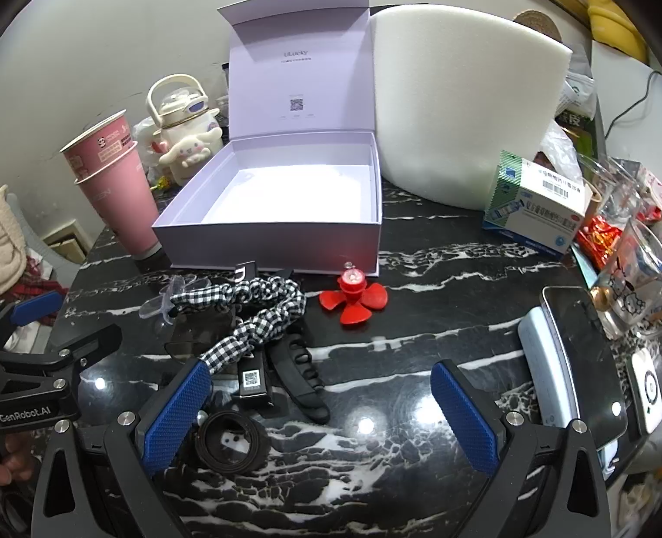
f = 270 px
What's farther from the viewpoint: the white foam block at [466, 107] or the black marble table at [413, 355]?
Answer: The white foam block
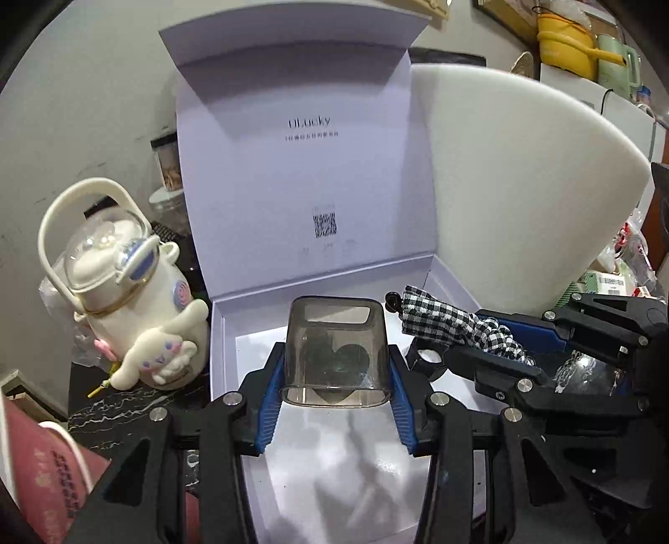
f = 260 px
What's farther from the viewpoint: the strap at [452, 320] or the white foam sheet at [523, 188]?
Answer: The white foam sheet
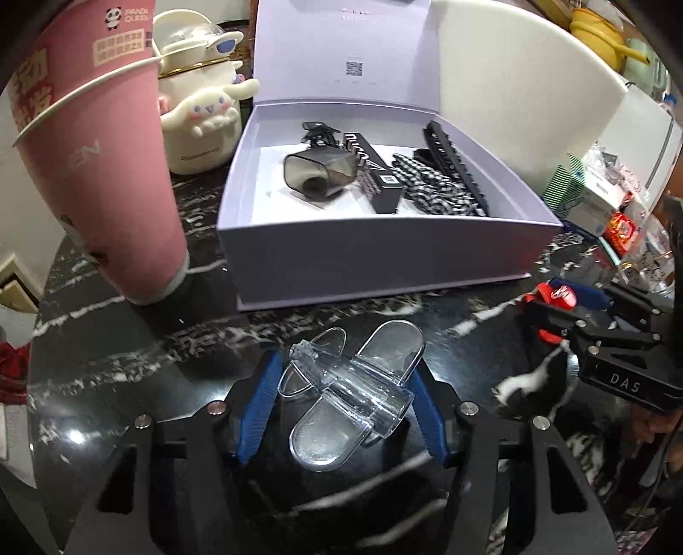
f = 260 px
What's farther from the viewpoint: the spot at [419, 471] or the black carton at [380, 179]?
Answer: The black carton at [380, 179]
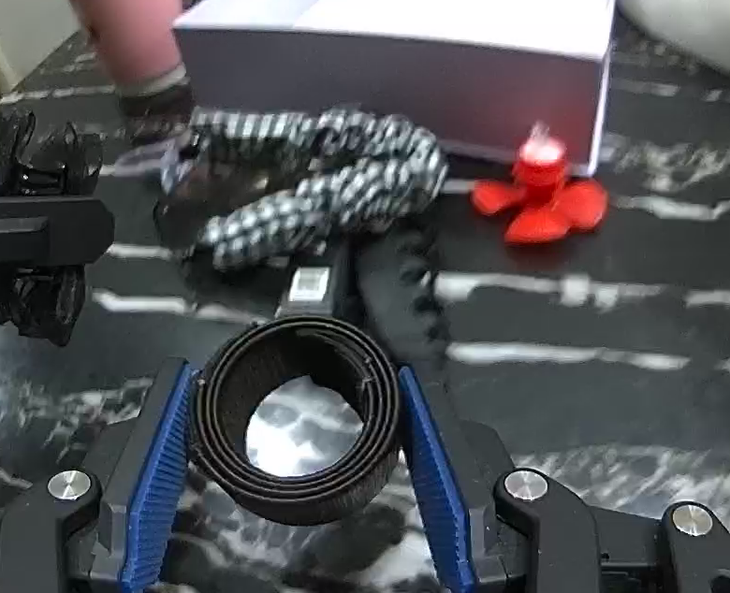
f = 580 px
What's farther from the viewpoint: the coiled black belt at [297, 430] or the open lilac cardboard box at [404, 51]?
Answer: The open lilac cardboard box
